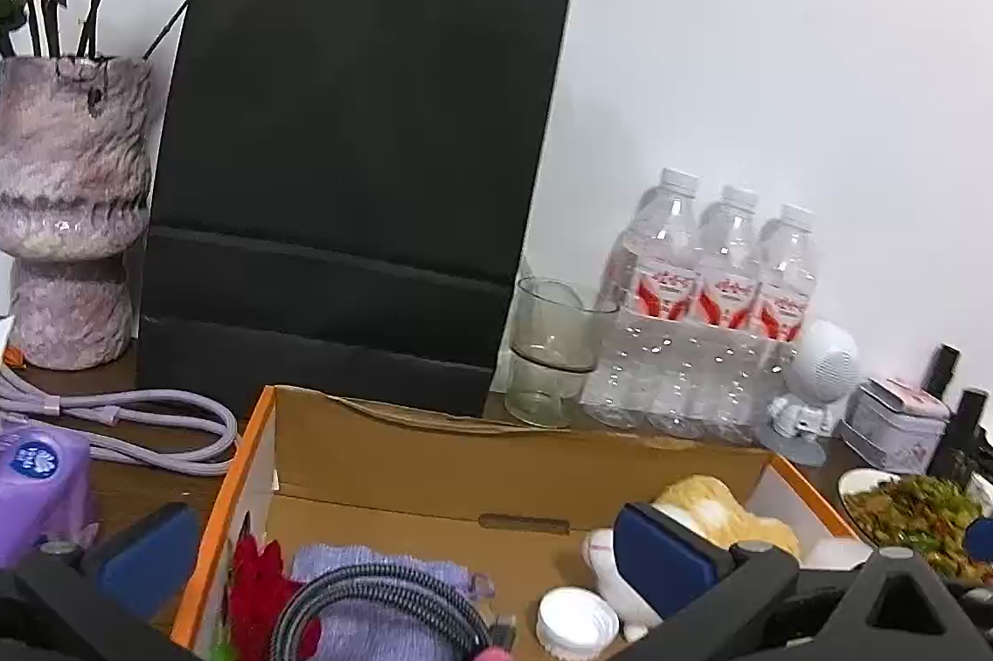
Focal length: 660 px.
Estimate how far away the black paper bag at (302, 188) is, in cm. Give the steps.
Physical size ≈ 24.9 cm
Edge pixels: (157, 165), (526, 224)
Apparent size = √((526 − 157)² + (224 − 165)²) = 374 px
Distance from the camera = focal length × physical size / apparent size = 660 × 24.9 / 374 = 43.9 cm
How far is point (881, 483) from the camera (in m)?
0.451
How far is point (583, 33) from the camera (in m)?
0.482
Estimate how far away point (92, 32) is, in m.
0.368
